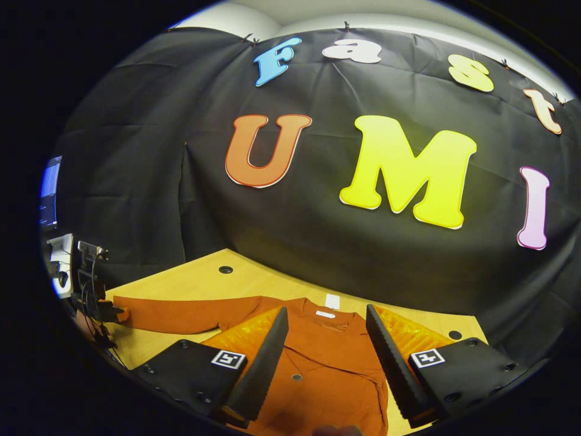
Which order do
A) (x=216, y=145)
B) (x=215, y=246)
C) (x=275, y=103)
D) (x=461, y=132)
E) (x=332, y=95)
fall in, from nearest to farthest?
(x=461, y=132) < (x=332, y=95) < (x=275, y=103) < (x=216, y=145) < (x=215, y=246)

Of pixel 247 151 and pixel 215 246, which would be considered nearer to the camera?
pixel 247 151

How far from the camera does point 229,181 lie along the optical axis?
0.67 metres

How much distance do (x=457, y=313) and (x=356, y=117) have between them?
33.50 inches

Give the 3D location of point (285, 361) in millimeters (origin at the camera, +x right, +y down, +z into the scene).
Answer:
(-31, 342, 305)

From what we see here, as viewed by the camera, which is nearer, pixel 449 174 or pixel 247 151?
pixel 449 174

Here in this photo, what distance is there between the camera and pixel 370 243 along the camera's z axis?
19.61 inches

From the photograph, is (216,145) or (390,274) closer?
(390,274)

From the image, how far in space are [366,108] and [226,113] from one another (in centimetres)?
55.7

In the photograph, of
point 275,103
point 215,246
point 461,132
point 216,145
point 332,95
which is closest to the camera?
point 461,132

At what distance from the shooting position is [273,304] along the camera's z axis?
51.4 cm

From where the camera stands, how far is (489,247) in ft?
1.06

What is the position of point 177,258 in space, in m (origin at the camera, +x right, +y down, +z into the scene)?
(-0.561, 0.208, 0.803)

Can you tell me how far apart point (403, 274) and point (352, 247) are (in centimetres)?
18.3

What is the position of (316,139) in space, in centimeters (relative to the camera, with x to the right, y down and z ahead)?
(7.0, -27.4, 54.5)

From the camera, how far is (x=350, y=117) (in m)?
0.49

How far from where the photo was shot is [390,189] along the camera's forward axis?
0.46 metres

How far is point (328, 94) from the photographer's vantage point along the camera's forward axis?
0.52m

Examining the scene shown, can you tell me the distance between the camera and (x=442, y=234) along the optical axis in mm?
396

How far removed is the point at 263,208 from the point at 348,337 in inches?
20.01

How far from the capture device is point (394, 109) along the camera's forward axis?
0.43 m

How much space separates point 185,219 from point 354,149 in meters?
0.77

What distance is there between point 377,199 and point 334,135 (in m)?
0.25
